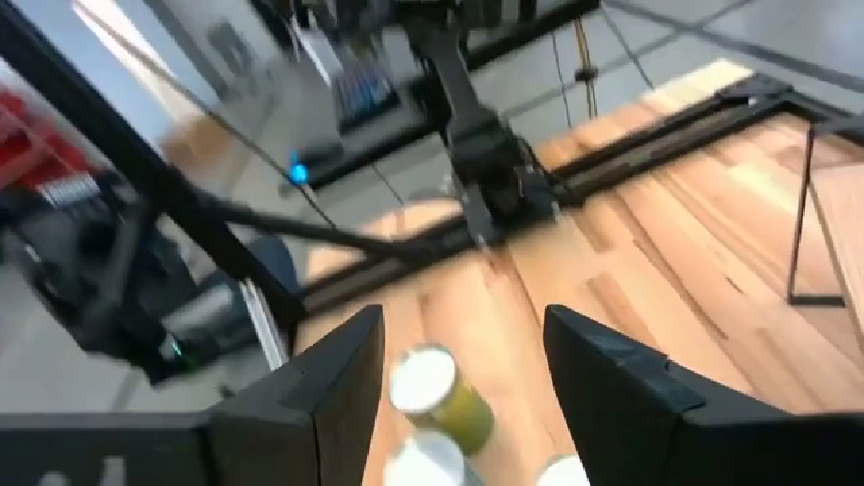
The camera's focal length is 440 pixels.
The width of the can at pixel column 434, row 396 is 5.4 cm.
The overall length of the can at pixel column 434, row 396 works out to 11.4 cm.
